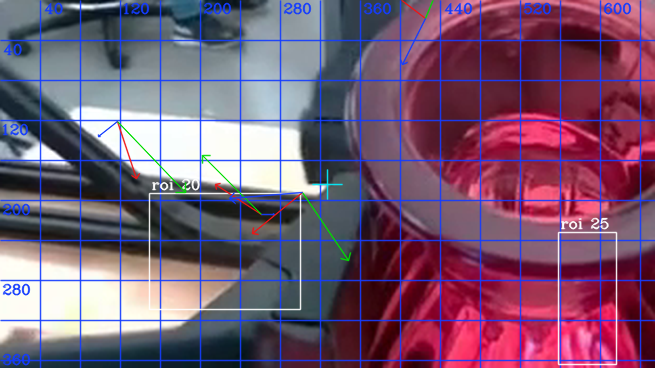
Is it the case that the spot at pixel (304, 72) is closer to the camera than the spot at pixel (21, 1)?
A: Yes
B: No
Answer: A
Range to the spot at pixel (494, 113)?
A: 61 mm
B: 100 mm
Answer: B
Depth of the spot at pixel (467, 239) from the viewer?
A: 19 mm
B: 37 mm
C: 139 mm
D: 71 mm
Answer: D
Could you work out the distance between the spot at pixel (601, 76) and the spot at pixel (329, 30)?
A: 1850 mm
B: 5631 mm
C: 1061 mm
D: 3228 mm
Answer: A
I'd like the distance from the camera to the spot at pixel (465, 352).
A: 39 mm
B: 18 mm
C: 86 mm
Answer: C
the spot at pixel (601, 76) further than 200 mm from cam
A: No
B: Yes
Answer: A
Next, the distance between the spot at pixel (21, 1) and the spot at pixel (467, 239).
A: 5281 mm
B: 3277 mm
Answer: B
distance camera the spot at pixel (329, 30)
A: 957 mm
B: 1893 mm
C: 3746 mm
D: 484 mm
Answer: B
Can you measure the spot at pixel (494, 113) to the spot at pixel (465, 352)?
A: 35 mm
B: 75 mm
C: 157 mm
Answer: A
